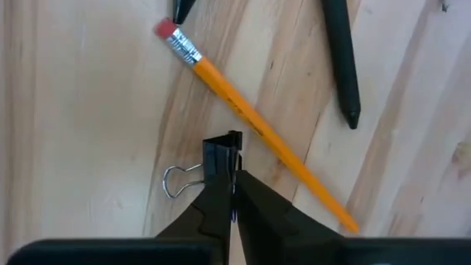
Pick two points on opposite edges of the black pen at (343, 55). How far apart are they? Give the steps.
Actual size ≈ 1.1 cm
Edge pixels: (331, 57), (353, 54)
Size in the image = √((353 - 331)² + (57 - 54)²) = 22 px
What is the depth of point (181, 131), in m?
0.120
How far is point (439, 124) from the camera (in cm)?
18.1
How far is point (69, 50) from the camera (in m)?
0.097
